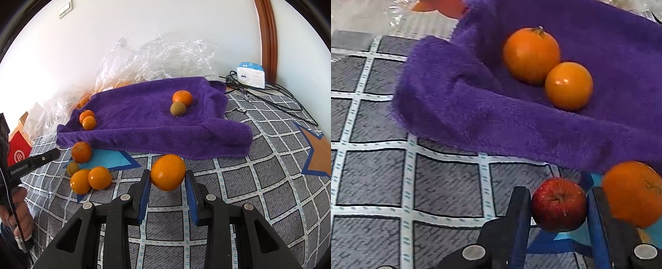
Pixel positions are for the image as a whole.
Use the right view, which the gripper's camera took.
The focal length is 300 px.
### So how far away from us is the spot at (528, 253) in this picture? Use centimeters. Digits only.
13.8

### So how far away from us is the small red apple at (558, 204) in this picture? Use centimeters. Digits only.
10.9

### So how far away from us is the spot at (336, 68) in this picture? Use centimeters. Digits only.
18.8

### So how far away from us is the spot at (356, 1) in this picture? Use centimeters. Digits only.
21.4

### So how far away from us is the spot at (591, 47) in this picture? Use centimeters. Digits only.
28.2

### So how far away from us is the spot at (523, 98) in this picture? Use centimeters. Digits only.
20.1

